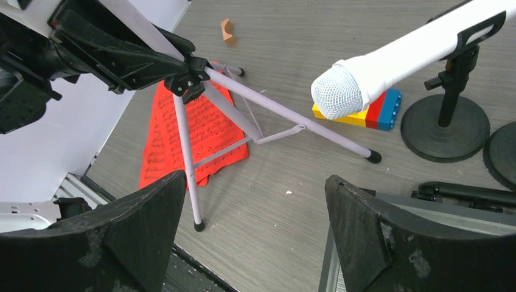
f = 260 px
So in this frame, is the yellow block at (359,120) off to the right or the left of the gripper?
(A) right (B) left
A
Horizontally, is the white microphone at (361,76) to the left or right of the gripper in the frame?
(A) left (B) right
B
Looking at the picture, is the black round-based holder at (500,144) to the right or to the left of the fingertips?
(A) right (B) left
A
Seen from the camera, does the black round-based holder at (500,144) appear farther or closer than the white microphone at (361,76)?
(A) farther (B) closer
A
hey, quick one: if someone slid the white microphone at (361,76) over to the yellow block at (359,120), would it be getting closer to the camera or farther from it?
(A) farther (B) closer
A
For reaching the yellow block at (359,120), does the white microphone at (361,76) go up or down in the picture?
(A) down (B) up
A
